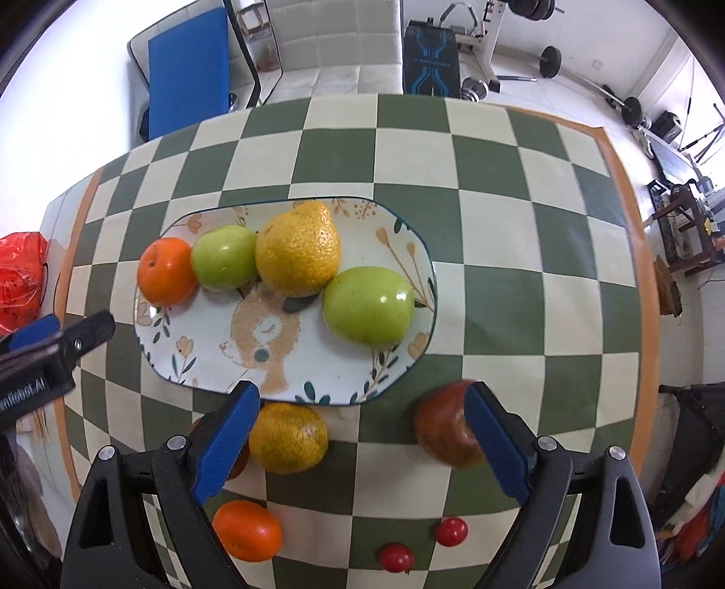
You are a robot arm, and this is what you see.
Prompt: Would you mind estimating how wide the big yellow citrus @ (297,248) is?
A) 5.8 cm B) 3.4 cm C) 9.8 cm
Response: A) 5.8 cm

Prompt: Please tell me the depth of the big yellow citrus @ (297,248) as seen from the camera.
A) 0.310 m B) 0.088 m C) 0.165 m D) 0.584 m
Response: C) 0.165 m

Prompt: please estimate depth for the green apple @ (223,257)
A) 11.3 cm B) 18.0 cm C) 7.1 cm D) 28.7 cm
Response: B) 18.0 cm

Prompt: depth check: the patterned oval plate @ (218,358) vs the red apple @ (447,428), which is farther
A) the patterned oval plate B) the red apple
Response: A) the patterned oval plate

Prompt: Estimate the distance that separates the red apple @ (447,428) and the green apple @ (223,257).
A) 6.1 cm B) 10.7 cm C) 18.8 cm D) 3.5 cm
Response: C) 18.8 cm

